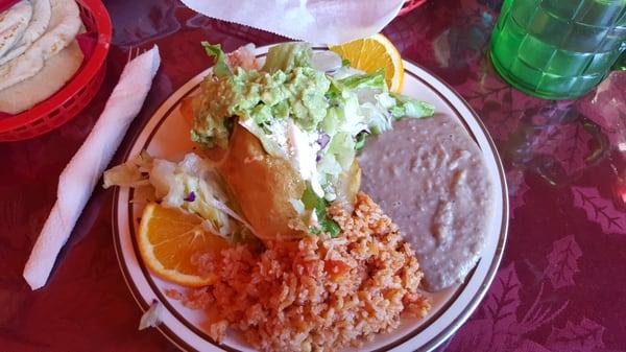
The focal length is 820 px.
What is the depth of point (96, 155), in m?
0.581
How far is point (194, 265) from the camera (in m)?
0.530
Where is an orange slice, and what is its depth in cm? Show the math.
Position in the image: (175, 244)
Opposite edges: (143, 213), (213, 281)
Apparent span = √((213 - 143)² + (281 - 213)²) = 98 px
Physical span ≈ 6.4 cm
Distance = focal length · physical span / apparent span = 820 · 6.4 / 98 = 53.6 cm
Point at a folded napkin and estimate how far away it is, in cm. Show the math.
Position in the image: (91, 163)
Opposite edges: (28, 282), (155, 46)
Apparent span = √((155 - 28)² + (282 - 46)²) = 268 px
Physical span ≈ 18.9 cm
Distance = focal length · physical span / apparent span = 820 · 18.9 / 268 = 57.8 cm
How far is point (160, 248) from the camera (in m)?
0.532
